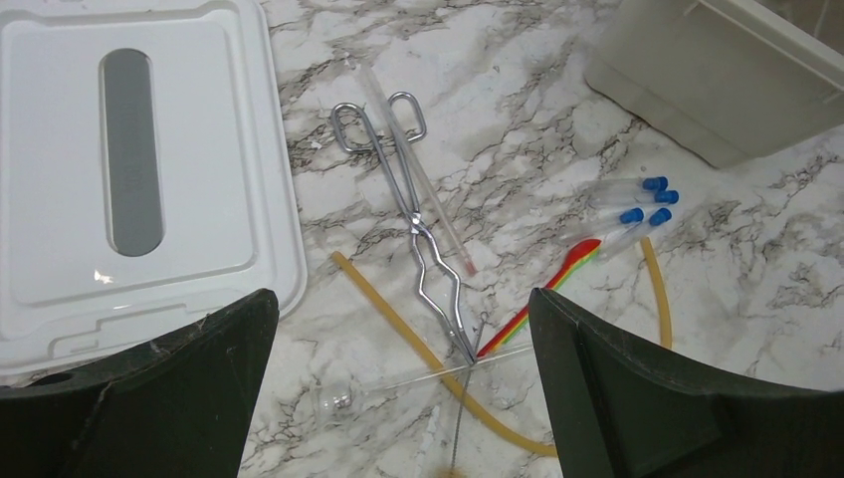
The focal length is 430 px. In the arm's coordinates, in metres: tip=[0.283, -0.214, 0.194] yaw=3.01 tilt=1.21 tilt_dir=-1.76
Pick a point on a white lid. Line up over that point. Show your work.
White lid: at (92, 299)
Where the gripper would land: (376, 348)
Offset right in the image ≈ -0.190 m
Offset up in the image ≈ 0.027 m
Image right, in the arm's axes = (cos(yaw), sin(yaw)) = (cos(3.01), sin(3.01)) = (-0.991, 0.131)
Image up, in the arm's axes = (-sin(yaw), cos(yaw)) = (-0.131, -0.991)
Move = offset right * image right + offset up * image up = -0.190 * (-0.991, 0.131) + 0.027 * (-0.131, -0.991) = (0.185, -0.052) m
New position = tip + move = (0.283, -0.214) + (0.185, -0.052) = (0.468, -0.266) m
Length of the move = sqrt(0.185^2 + (-0.052)^2) = 0.192 m
Lined up before moving (within 0.02 m)? 0.192 >= 0.02, so no
